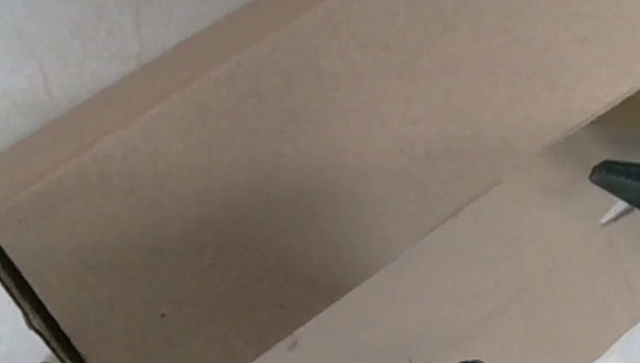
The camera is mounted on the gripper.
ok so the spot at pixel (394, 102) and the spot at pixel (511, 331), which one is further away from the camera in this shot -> spot at pixel (511, 331)
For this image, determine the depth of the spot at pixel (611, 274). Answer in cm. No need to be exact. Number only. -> 30
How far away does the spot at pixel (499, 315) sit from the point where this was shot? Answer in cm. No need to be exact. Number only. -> 28
